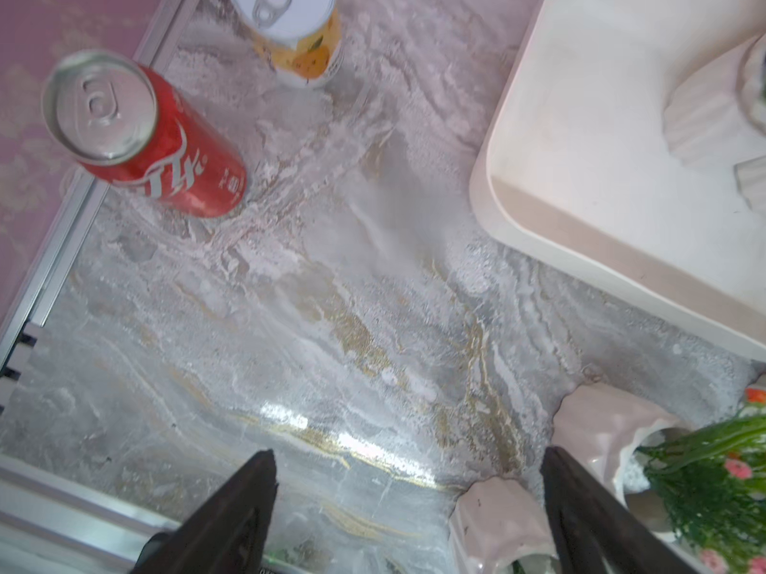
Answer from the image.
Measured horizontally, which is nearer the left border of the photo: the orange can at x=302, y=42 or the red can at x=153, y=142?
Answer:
the red can
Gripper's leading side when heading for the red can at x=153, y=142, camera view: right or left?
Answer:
left
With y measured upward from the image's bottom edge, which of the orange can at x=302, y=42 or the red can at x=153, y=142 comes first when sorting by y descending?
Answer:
the orange can
